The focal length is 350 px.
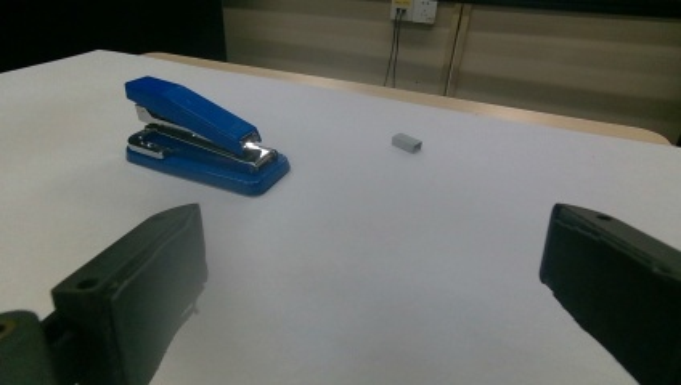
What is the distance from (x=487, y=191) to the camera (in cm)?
25.8

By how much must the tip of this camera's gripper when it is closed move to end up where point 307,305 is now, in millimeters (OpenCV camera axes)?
(-25, 50, 61)

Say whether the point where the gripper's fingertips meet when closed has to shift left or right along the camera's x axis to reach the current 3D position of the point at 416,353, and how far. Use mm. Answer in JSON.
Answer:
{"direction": "right", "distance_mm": 25}

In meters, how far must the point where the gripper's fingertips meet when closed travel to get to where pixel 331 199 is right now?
0.134

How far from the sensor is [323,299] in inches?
6.95

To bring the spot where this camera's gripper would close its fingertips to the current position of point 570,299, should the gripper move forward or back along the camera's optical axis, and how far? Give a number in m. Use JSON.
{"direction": "back", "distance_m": 0.034}

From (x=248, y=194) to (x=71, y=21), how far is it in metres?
0.892

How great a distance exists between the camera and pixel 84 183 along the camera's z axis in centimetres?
25.5

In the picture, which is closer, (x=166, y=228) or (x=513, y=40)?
(x=166, y=228)

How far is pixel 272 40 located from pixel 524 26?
3.333 ft

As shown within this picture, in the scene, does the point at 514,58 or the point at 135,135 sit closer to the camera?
the point at 135,135

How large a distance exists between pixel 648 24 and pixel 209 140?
1485 millimetres

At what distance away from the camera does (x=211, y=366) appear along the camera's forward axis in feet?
0.484

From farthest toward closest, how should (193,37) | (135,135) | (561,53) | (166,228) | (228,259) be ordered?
1. (561,53)
2. (193,37)
3. (135,135)
4. (228,259)
5. (166,228)

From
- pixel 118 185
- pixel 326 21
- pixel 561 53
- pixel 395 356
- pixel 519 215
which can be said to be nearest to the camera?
pixel 395 356

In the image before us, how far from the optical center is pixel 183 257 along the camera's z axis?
0.078 meters

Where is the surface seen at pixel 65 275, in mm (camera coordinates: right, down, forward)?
(-148, 45, 186)

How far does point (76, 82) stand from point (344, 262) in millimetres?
449

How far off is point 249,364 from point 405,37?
1445 mm

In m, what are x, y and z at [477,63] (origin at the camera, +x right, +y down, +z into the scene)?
(0.537, -0.501, 1.354)

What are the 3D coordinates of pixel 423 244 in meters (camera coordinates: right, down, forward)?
(0.050, 0.032, 0.210)

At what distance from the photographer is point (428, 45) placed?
1.373 meters

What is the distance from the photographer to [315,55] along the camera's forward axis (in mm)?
1524

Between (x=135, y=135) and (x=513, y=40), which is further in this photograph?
(x=513, y=40)

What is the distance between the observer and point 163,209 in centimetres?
23.3

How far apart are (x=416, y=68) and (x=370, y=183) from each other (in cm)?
130.6

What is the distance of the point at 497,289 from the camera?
183 millimetres
